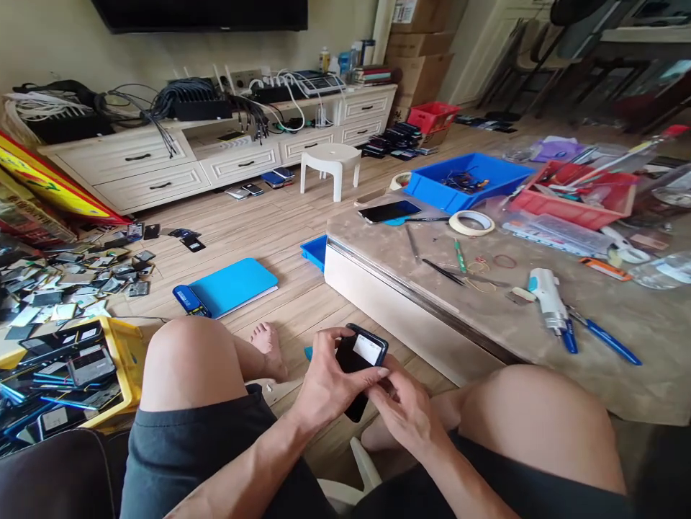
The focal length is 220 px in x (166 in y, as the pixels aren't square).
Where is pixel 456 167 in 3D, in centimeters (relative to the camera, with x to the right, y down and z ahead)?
(35.5, -39.7, 80.8)

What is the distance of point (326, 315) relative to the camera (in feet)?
2.750

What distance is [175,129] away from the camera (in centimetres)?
89.7

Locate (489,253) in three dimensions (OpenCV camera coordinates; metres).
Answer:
(0.327, -0.019, 0.584)

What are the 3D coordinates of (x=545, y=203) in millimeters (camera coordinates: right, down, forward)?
(496, -187, 660)

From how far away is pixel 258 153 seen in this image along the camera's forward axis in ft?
4.127

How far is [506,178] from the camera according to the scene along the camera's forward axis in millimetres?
744

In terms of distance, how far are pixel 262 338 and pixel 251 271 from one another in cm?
36.2

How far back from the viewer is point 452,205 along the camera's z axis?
659 mm

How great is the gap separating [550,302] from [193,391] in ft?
1.990

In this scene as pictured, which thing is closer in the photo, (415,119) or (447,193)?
(447,193)

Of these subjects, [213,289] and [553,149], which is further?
[553,149]

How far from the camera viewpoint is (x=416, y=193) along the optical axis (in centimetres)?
71.5

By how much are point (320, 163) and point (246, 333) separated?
1102 millimetres

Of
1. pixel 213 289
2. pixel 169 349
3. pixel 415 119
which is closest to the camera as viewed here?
pixel 169 349

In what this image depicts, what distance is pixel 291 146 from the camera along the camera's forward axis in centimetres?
138.2

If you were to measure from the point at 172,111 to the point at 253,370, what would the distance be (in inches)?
53.81

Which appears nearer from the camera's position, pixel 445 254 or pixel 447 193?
pixel 445 254

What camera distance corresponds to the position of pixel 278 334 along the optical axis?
74.3 centimetres

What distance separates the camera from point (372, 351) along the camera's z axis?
12.41 inches

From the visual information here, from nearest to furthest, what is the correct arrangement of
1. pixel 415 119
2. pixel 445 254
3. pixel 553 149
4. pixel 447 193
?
pixel 445 254
pixel 447 193
pixel 553 149
pixel 415 119

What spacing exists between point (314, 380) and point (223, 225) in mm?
1130

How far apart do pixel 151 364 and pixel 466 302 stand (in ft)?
1.751
